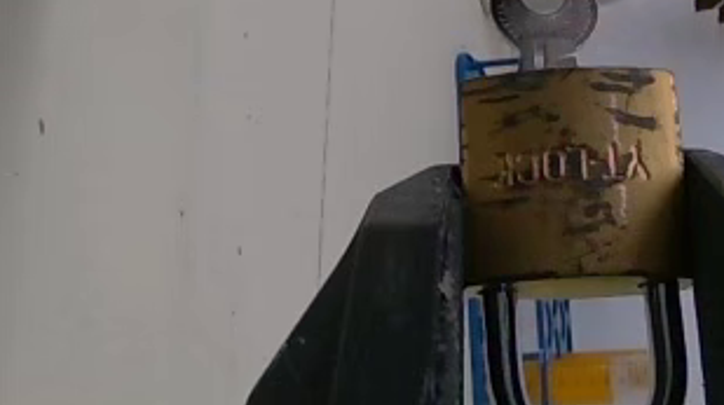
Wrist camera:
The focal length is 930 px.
Edge to edge, the brass padlock at pixel (572, 165) spans 2.3 cm.
